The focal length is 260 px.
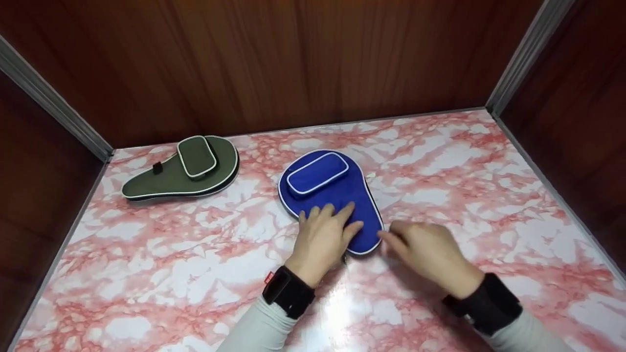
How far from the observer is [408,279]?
487mm

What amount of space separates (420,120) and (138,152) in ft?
2.716

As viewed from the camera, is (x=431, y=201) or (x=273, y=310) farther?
(x=431, y=201)

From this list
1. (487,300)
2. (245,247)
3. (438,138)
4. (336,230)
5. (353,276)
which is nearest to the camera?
(487,300)

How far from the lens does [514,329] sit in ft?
1.107

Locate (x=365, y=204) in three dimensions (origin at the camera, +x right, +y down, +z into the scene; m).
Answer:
(0.121, 0.054, 0.538)

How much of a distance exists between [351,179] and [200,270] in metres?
0.375

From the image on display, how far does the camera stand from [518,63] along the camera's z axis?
669 mm

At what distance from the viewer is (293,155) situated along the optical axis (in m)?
0.704

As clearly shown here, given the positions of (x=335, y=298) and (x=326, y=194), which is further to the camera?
(x=326, y=194)

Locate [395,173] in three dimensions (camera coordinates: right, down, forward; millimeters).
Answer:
(217, -12, 639)

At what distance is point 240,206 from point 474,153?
604 millimetres

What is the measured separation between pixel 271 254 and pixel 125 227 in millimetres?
359

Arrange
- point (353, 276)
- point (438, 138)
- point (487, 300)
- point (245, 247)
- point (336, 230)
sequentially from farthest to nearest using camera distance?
point (438, 138)
point (245, 247)
point (353, 276)
point (336, 230)
point (487, 300)

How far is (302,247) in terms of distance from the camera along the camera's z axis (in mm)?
434

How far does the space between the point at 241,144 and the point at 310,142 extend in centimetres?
19.8

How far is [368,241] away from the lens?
0.496m

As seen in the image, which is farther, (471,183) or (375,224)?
(471,183)

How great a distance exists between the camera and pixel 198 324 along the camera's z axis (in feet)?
1.548

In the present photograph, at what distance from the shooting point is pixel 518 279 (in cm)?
47.3

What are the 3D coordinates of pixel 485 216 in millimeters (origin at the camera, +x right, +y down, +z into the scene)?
(381, 81, 553)

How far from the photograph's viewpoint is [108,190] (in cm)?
67.4

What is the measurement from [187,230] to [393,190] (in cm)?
48.7
